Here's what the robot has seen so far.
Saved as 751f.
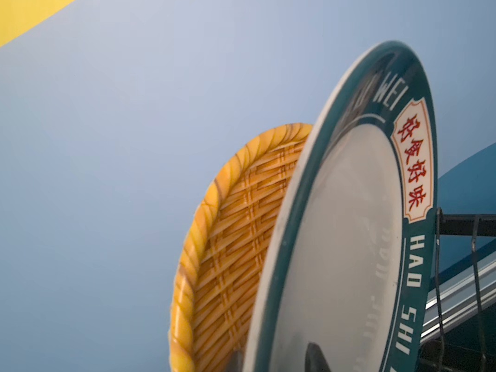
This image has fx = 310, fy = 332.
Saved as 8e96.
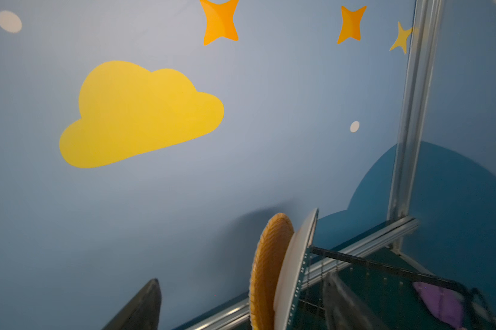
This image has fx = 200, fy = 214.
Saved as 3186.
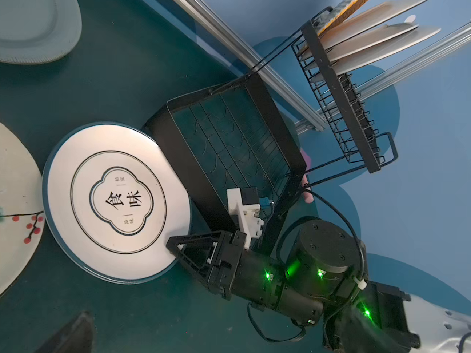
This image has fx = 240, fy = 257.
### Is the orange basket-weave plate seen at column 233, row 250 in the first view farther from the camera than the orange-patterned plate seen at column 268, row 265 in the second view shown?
No.

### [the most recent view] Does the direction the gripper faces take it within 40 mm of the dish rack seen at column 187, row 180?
No.

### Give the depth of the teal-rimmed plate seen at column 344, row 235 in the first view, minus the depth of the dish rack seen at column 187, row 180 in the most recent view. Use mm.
-245 mm.

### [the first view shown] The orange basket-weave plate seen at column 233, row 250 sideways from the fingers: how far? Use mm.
15 mm left.

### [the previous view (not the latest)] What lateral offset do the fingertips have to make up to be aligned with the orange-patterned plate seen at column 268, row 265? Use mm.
42 mm right.

